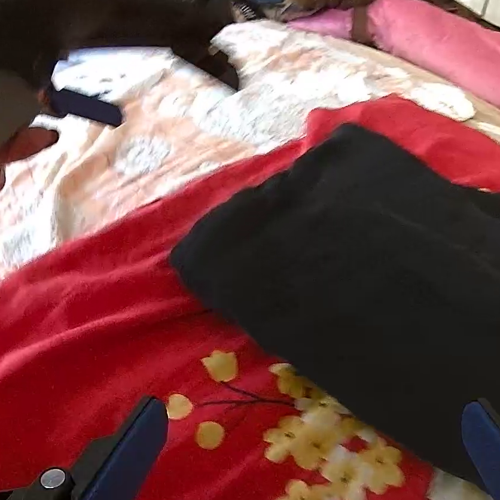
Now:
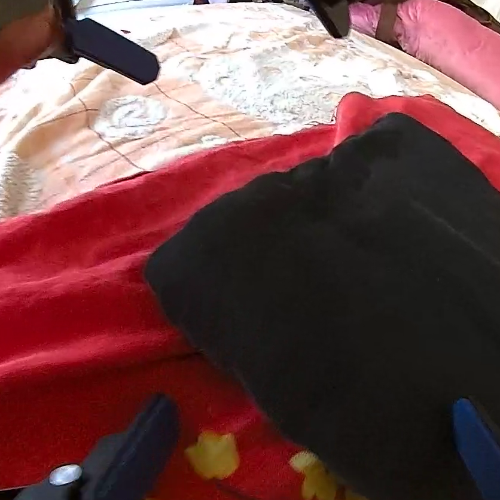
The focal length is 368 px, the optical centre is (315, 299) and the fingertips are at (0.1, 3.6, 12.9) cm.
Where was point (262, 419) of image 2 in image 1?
[254, 343]
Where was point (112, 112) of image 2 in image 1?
[127, 153]
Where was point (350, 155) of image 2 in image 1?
[311, 165]
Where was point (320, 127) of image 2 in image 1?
[291, 142]
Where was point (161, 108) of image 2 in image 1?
[164, 145]
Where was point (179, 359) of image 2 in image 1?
[196, 313]
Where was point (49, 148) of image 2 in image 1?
[82, 187]
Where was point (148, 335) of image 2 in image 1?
[175, 301]
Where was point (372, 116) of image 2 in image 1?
[332, 127]
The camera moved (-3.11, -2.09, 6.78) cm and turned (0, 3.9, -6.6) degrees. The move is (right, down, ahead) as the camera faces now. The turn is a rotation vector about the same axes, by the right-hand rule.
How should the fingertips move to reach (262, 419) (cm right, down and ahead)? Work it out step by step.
In image 1: (254, 343)
Lens distortion: small
With the camera's turn undone = (254, 343) rotated by (0, -3.9, 6.6) degrees = (223, 335)
Disparity in y = 335 - 419 = -84 px
Pixels from centre = 335 - 299 = 36 px
Depth = (focal length * move down - pixels from centre * move ahead) / disparity = (368 * (-2.09) - 36 * 6.78) / (-84) = (-769.12 - 244.08) / (-84) = -1013.2 / (-84) = 12.1 cm
Right of the camera: about -1.8 cm
Down from the camera: about 4.1 cm
Offset = (right, down, depth) - fingertips = (-1.8, 4.1, 12.1) - (0.1, 3.6, 12.9) = (-1.9, 0.5, -0.8) cm
Between the fingers? yes
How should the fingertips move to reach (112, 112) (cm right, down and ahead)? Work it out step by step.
In image 1: (127, 153)
Lens distortion: too large to triangulate
Depth by eye: about 22.2 cm
Right of the camera: about -15.4 cm
Down from the camera: about -14.2 cm
Offset = (right, down, depth) - fingertips = (-15.4, -14.2, 22.2) - (0.1, 3.6, 12.9) = (-15.5, -17.8, 9.3) cm
Between the fingers? no
